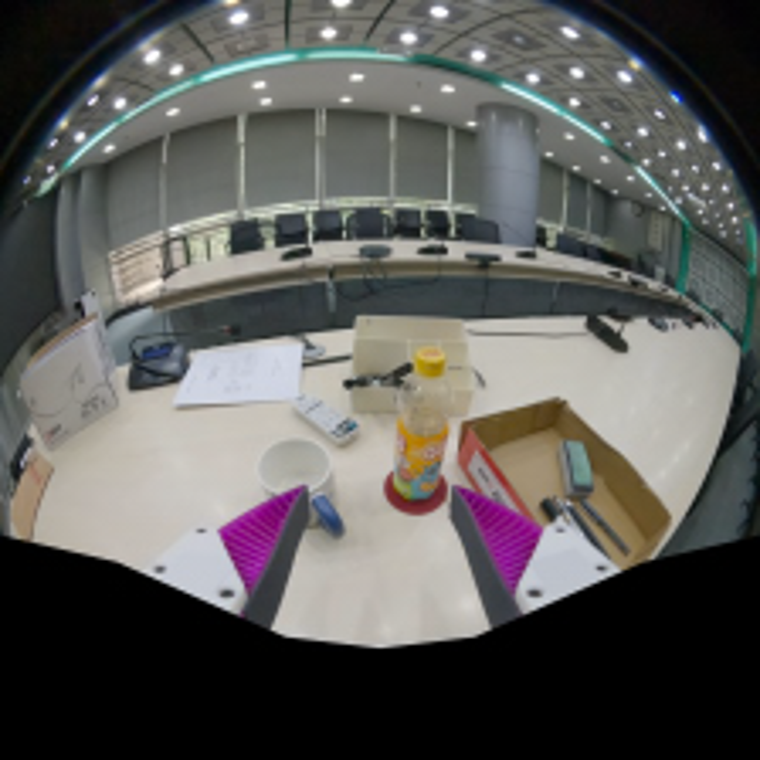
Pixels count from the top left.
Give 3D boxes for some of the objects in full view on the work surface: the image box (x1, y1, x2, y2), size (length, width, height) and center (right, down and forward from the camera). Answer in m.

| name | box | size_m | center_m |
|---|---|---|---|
| white mug | [258, 438, 346, 536] | [0.141, 0.082, 0.074] | [-0.083, 0.139, 0.354] |
| white remote control | [292, 394, 360, 444] | [0.137, 0.047, 0.025] | [-0.099, 0.070, 0.499] |

